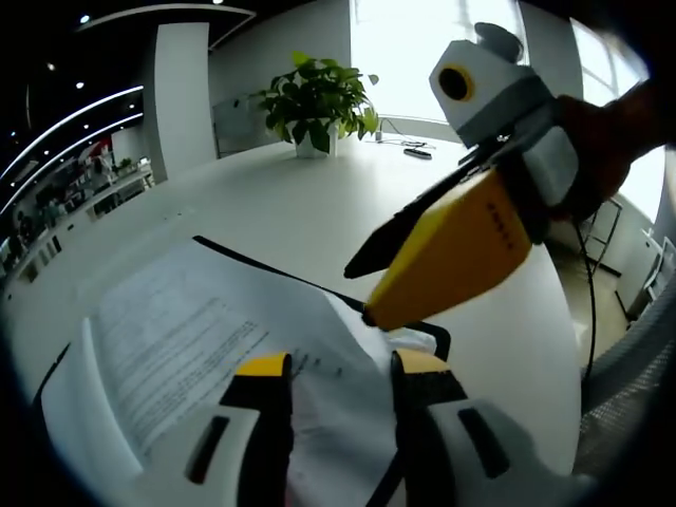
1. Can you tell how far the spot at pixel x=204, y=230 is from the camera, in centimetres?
Approx. 27.6 centimetres.
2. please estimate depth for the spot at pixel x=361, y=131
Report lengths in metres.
Approx. 0.654 metres.
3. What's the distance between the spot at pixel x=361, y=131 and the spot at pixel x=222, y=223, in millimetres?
Approx. 564 millimetres.
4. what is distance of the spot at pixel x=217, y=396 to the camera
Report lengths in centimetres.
Approx. 9.3 centimetres.
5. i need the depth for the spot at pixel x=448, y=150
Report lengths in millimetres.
Approx. 901 millimetres.
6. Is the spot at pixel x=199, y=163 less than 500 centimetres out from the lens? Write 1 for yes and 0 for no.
1
